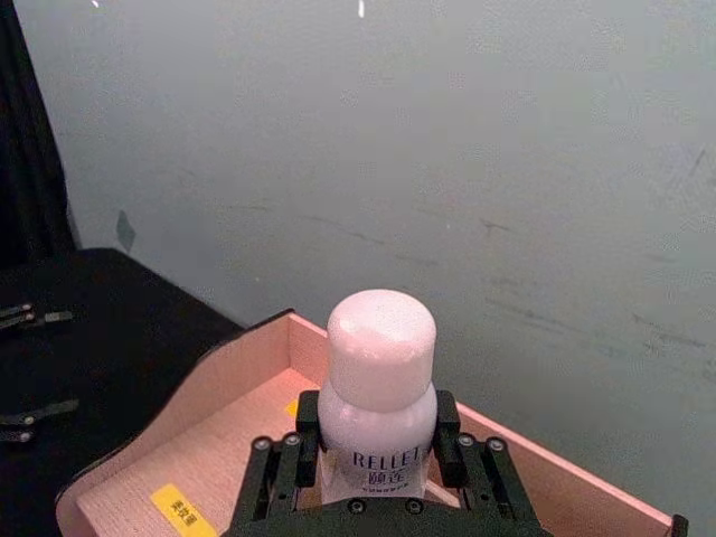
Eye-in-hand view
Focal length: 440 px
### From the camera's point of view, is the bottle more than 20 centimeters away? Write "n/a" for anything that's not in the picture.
Nope

